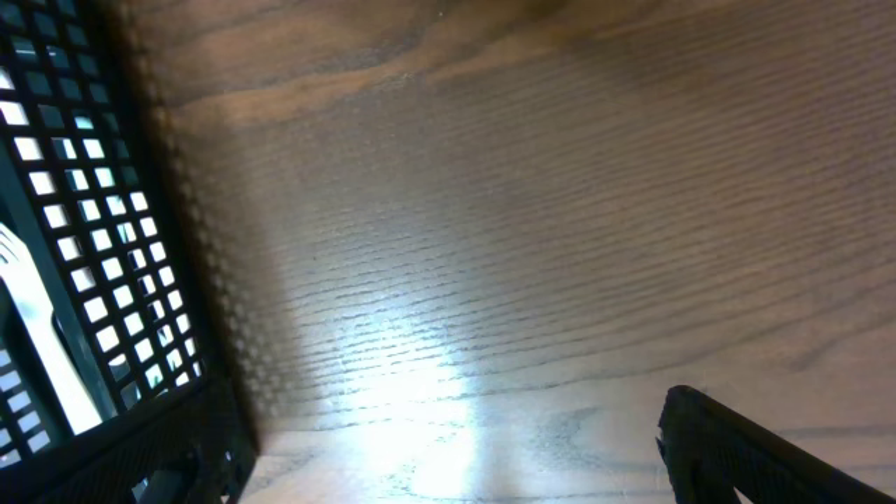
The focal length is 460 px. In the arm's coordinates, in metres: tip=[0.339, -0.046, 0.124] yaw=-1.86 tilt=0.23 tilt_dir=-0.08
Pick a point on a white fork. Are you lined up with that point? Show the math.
White fork: pixel (76, 396)
Going straight down, the gripper lands at: (459, 265)
Error right in the picture ≈ -0.212 m
Error up in the picture ≈ -0.077 m
Picture right, in the arm's axes = (cos(yaw), sin(yaw)) = (cos(-1.86), sin(-1.86)) = (-0.285, -0.958)
Picture up, in the arm's axes = (-sin(yaw), cos(yaw)) = (0.958, -0.285)
Move = error right · picture right + error up · picture up = -0.212 · (-0.285, -0.958) + (-0.077) · (0.958, -0.285) = (-0.013, 0.225) m
New position = tip + move = (0.339, -0.046) + (-0.013, 0.225) = (0.326, 0.179) m
Distance to move = √((-0.013)² + 0.225²) = 0.225 m
Lined up (within 0.02 m)? 0.225 ≥ 0.02, so no
